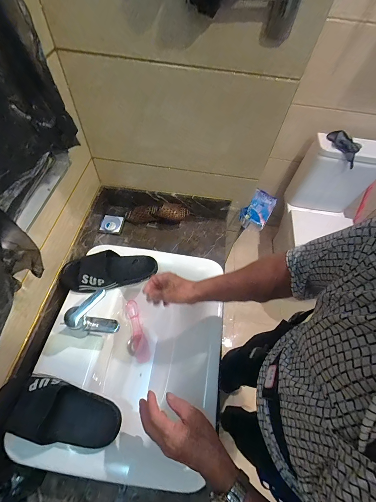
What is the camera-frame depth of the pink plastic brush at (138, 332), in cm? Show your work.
Edge pixels: (131, 300), (141, 363)
Actual size across the line of sight ≈ 19.8 cm
Size in the image = √((141 − 131)² + (363 − 300)²) = 64 px
Focal length ≈ 230 px
Depth = focal length × actual size / size in the image = 230 × 19.8 / 64 = 71.2 cm
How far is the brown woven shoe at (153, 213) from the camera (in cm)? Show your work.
Edge pixels: (125, 214), (189, 214)
Actual size across the line of sight ≈ 26.0 cm
Size in the image = 189 − 125 = 64 px
Depth = focal length × actual size / size in the image = 230 × 26.0 / 64 = 93.4 cm
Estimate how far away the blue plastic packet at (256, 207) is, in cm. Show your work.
Edge pixels: (265, 191), (244, 227)
Actual size across the line of sight ≈ 18.3 cm
Size in the image = √((265 − 244)² + (227 − 191)²) = 42 px
Depth = focal length × actual size / size in the image = 230 × 18.3 / 42 = 100.2 cm
